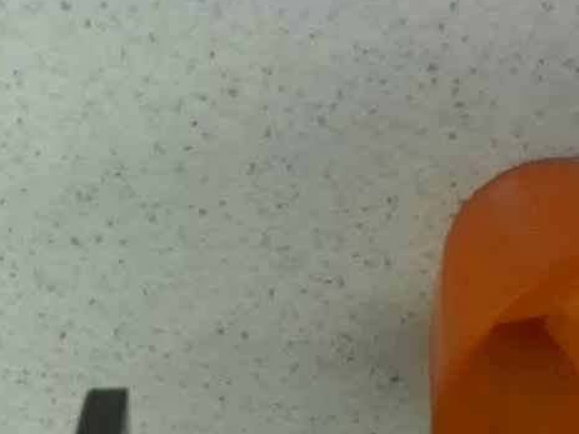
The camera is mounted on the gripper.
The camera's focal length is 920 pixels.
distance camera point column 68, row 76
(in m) 0.220 m
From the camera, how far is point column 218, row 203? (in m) 0.232 m
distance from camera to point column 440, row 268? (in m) 0.223 m
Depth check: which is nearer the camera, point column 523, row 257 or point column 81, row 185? point column 523, row 257
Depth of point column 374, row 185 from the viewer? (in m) 0.231 m
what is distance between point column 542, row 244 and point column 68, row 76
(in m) 0.116 m
